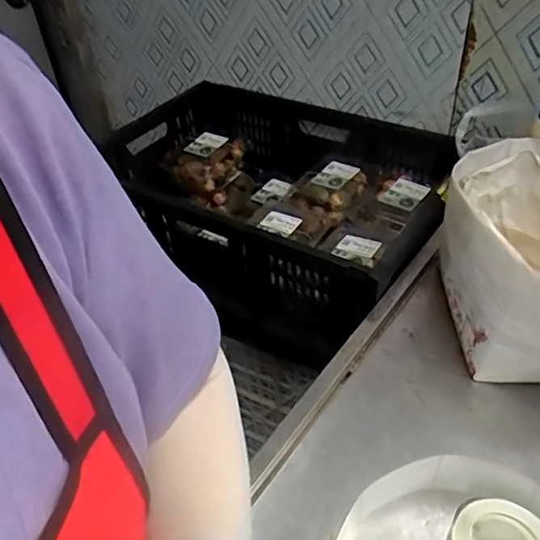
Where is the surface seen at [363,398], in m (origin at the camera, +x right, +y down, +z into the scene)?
(0.106, 0.146, 0.611)

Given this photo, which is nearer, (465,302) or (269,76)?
(465,302)

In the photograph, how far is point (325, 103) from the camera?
1.047 m

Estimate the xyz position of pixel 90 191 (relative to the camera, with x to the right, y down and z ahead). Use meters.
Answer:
(-0.087, -0.038, 0.260)

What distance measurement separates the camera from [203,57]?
44.86 inches

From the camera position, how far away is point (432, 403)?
1.961 feet

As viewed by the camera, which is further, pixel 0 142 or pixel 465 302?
pixel 465 302

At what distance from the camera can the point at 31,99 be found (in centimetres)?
22.8

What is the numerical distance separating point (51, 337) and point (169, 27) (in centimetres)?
107.5

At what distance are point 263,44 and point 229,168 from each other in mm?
249

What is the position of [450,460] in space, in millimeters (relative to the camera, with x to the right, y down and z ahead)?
(164, 173, 489)

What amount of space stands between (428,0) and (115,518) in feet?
2.856

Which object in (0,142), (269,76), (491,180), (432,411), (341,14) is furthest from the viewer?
(269,76)

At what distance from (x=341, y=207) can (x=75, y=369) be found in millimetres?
745

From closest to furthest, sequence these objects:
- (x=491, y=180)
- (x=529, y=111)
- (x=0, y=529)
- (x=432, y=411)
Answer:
(x=0, y=529)
(x=432, y=411)
(x=491, y=180)
(x=529, y=111)

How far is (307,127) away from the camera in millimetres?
1086

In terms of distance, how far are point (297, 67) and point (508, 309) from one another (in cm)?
68.0

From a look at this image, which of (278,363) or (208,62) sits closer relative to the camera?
(278,363)

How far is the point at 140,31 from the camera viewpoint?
1187 mm

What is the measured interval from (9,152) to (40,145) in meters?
0.014

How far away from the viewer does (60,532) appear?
212mm

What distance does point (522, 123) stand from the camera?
0.779 meters

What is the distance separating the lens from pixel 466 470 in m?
0.492
